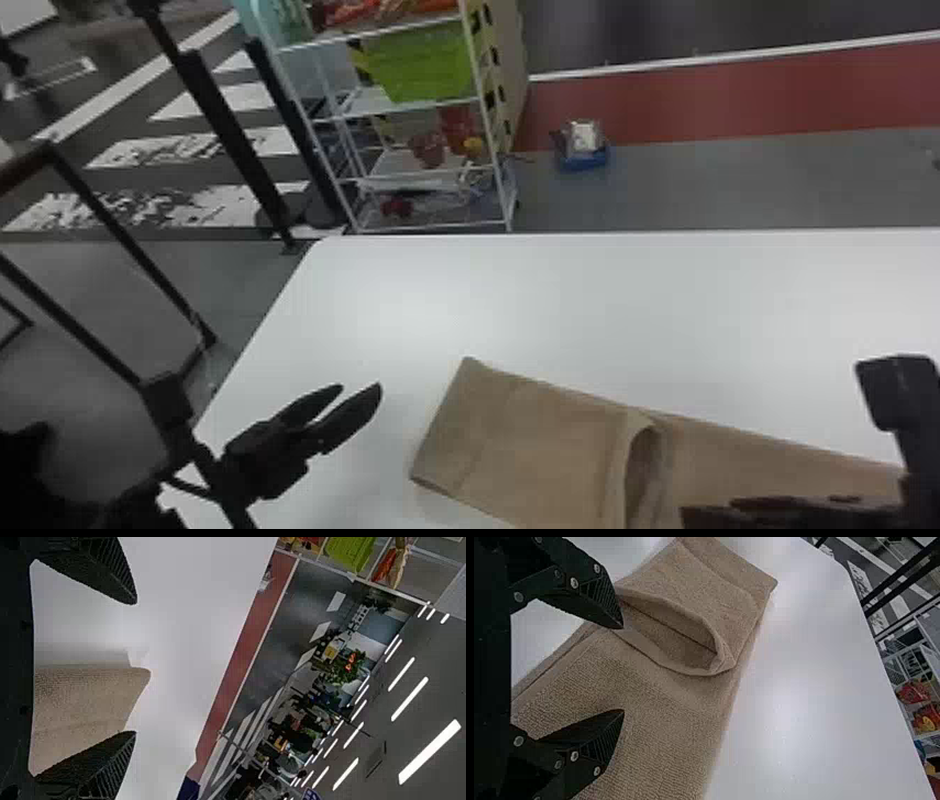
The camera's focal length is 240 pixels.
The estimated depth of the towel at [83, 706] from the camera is 0.27 m.
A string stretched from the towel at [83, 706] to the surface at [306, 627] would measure 4.99 m.
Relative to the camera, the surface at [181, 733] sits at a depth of 0.60 m.
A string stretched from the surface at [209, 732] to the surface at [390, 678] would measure 6.81 m.
